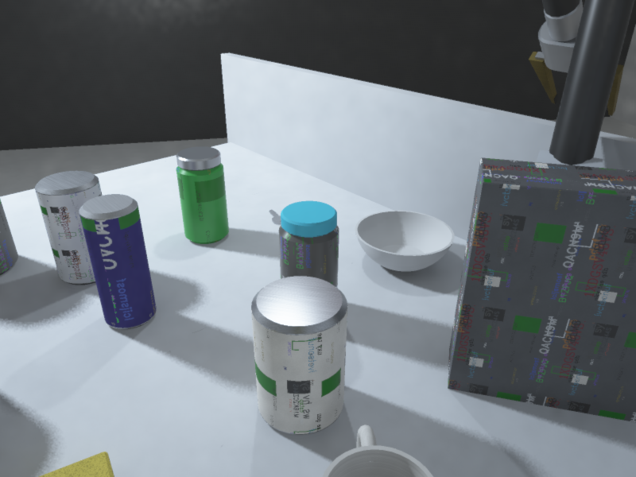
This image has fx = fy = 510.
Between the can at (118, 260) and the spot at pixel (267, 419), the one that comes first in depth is the spot at pixel (267, 419).
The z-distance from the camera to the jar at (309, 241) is 48.6 cm.
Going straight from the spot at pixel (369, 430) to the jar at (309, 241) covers 20.1 cm.
